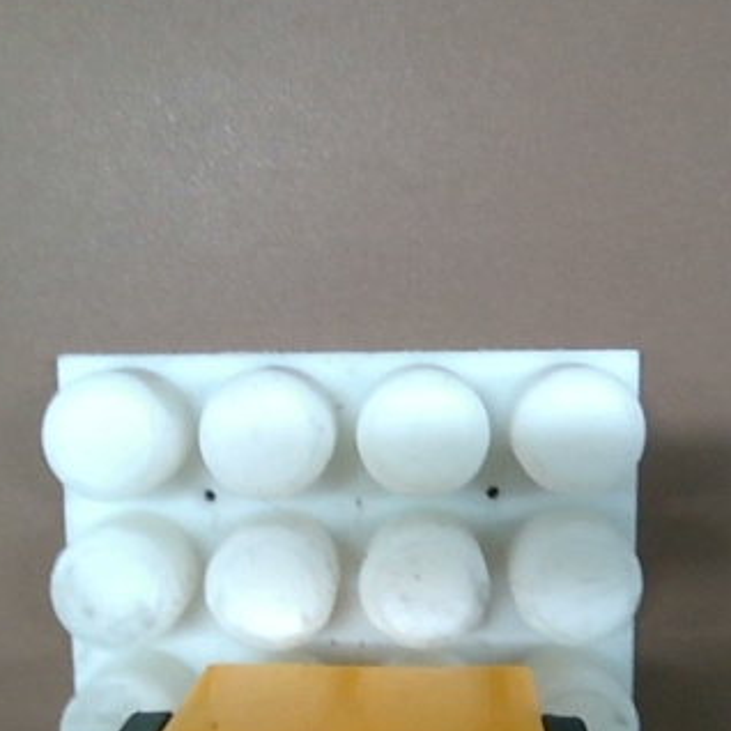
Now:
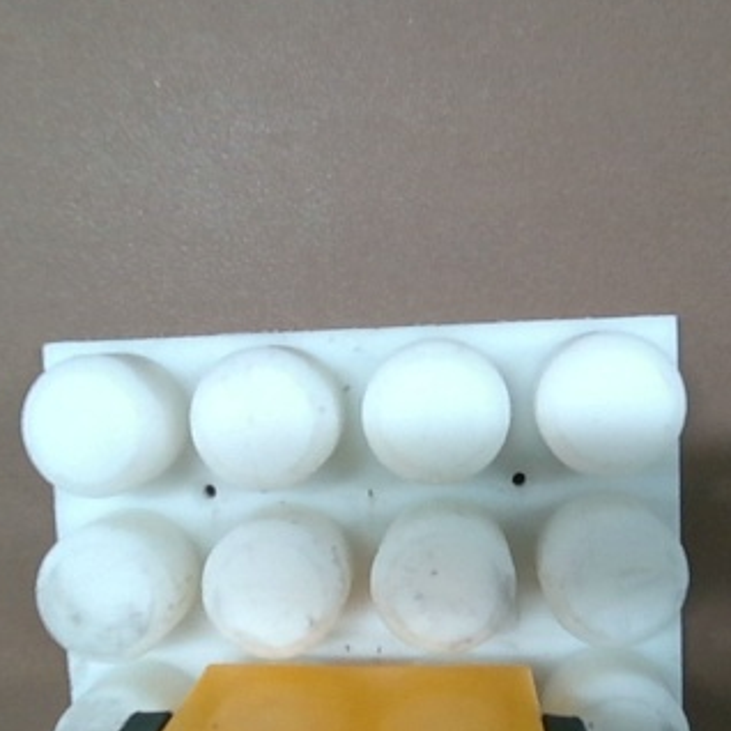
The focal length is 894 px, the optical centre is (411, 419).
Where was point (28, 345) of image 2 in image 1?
[42, 356]
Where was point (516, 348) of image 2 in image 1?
[495, 376]
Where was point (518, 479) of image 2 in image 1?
[492, 492]
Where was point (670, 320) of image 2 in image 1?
[633, 355]
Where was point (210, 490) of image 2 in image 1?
[210, 495]
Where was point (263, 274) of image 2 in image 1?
[265, 298]
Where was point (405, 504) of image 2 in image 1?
[390, 513]
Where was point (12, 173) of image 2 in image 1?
[31, 195]
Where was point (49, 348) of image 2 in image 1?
[63, 360]
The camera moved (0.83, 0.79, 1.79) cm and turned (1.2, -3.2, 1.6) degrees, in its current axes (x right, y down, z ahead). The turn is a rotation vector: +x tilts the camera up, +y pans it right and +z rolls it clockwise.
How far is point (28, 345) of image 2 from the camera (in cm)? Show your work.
In image 1: (42, 356)
Lens distortion: small
Corrected for the turn = (42, 356) rotated by (-1.2, 3.2, -1.6) degrees = (98, 385)
Parallax in x = 98 − 28 = 70 px
Pixels from centre = 98 − 411 = -313 px
Depth = (focal length × move right − pixels from centre × move ahead) ÷ parallax = (894 × 0.83 − (-313) × 1.79) ÷ 70 = (742.02 − (-560.27)) ÷ 70 = 1302.29 ÷ 70 = 18.6 cm
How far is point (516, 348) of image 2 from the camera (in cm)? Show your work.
In image 1: (495, 376)
Lens distortion: small
Corrected for the turn = (495, 376) rotated by (-1.2, 3.2, -1.6) degrees = (545, 391)
Parallax in y = 391 − 348 = 43 px
Pixels from centre = 391 − 419 = -28 px
Depth = (focal length × move down − pixels from centre × move ahead) ÷ parallax = (894 × 0.79 − (-28) × 1.79) ÷ 43 = (706.26 − (-50.12)) ÷ 43 = 756.38 ÷ 43 = 17.6 cm
